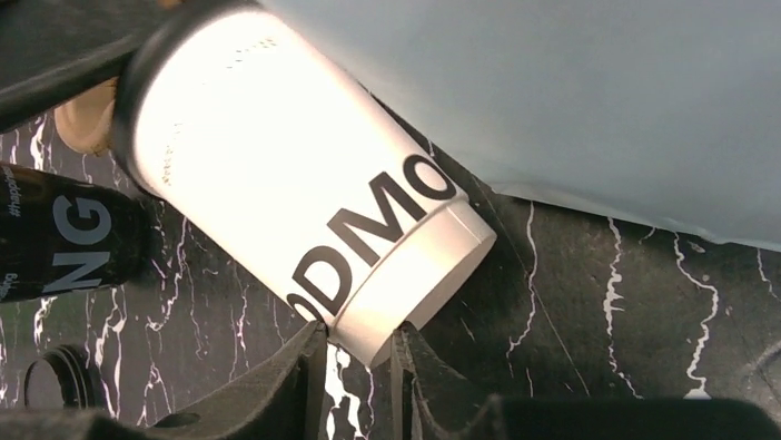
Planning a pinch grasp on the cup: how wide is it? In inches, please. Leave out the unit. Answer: 3
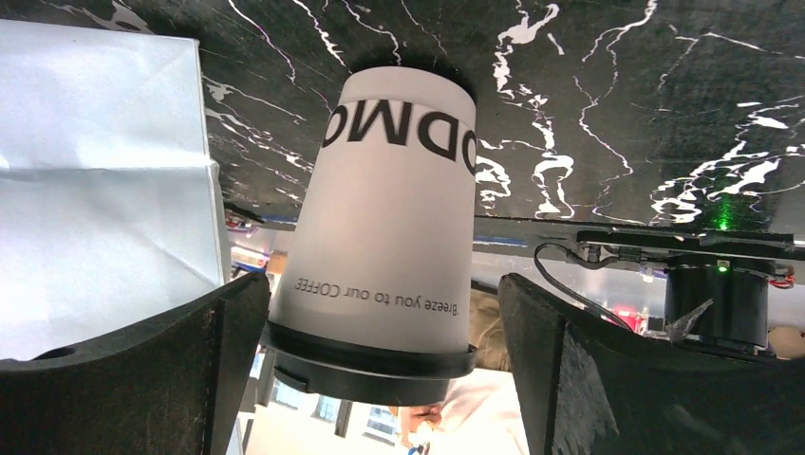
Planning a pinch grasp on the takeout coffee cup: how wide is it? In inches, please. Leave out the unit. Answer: 3
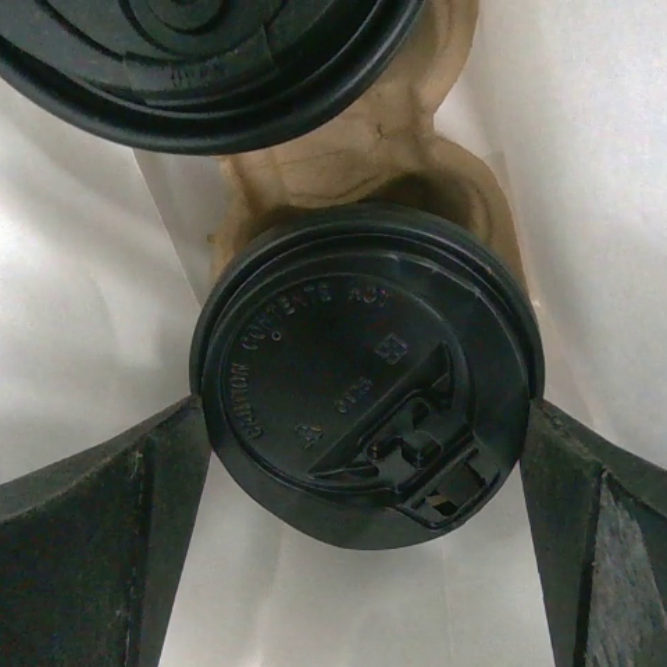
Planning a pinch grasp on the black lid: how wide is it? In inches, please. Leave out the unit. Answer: 3
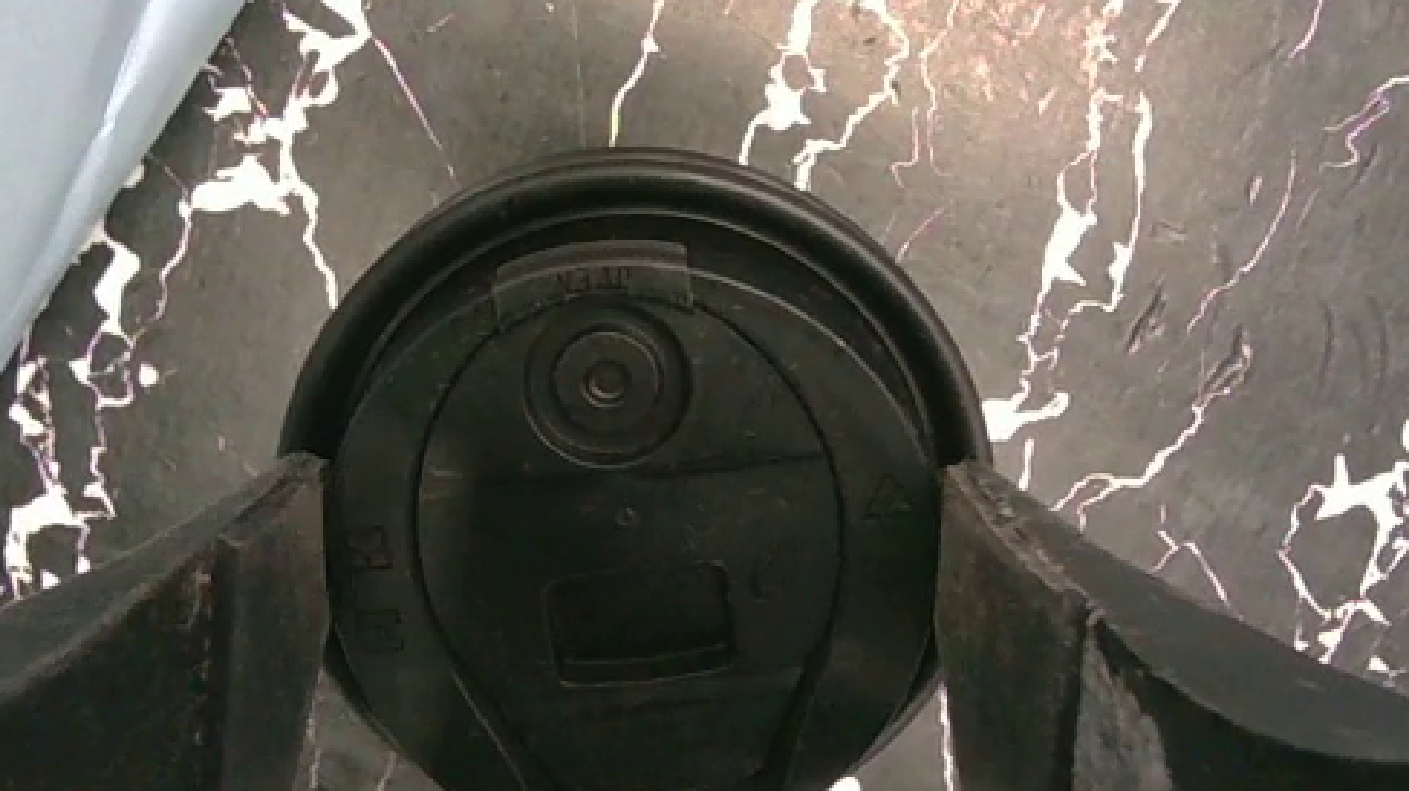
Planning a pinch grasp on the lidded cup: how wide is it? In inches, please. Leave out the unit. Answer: 3
